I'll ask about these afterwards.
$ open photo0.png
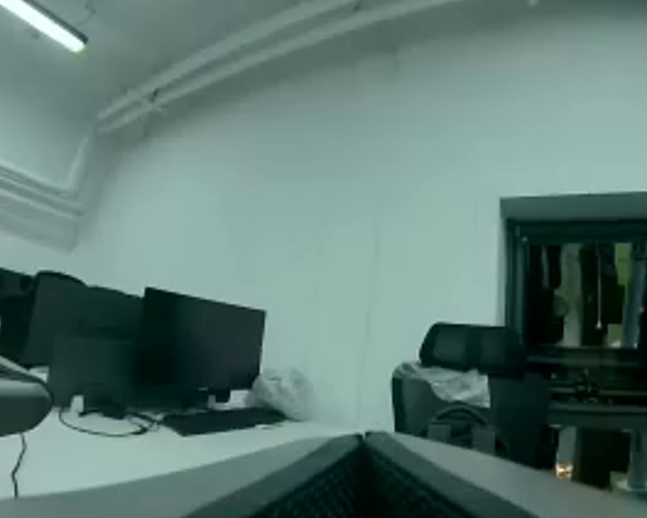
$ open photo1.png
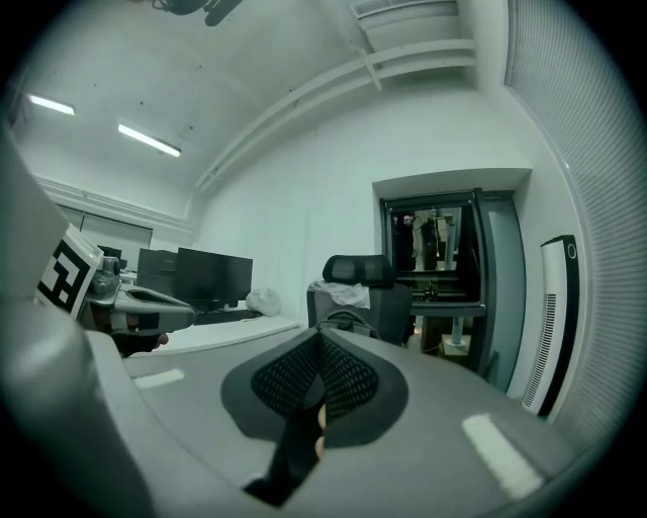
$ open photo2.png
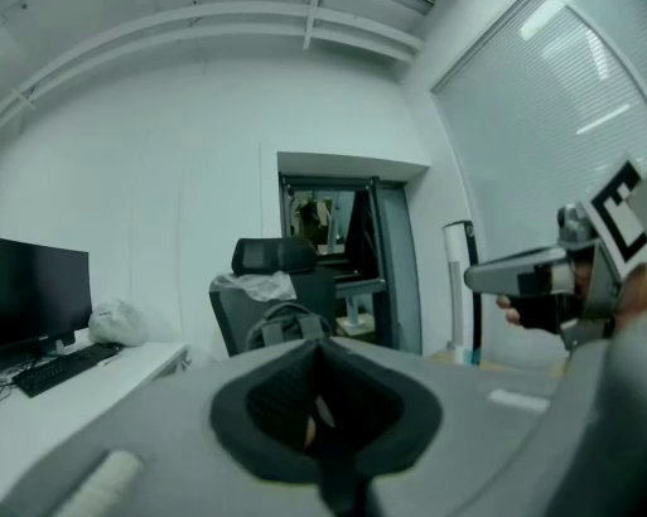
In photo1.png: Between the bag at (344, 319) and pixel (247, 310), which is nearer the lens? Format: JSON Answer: {"estimate": "bag at (344, 319)"}
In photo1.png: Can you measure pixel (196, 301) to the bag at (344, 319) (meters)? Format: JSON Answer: {"estimate_m": 1.00}
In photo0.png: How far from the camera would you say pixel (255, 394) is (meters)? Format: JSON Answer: {"estimate_m": 1.54}
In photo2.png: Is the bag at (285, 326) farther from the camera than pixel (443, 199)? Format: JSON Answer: {"estimate": false}
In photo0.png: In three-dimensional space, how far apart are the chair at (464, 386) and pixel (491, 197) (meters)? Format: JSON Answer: {"estimate_m": 0.78}
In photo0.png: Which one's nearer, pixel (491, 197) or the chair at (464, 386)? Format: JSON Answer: {"estimate": "chair at (464, 386)"}
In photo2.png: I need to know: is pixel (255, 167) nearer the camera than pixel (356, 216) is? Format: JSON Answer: {"estimate": true}
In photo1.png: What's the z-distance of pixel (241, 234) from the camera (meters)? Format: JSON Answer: {"estimate_m": 1.83}
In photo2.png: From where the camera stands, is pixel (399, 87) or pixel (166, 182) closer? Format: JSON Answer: {"estimate": "pixel (166, 182)"}
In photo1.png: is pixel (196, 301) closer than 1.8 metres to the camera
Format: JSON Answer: {"estimate": true}
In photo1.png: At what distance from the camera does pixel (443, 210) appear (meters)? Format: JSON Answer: {"estimate_m": 1.00}
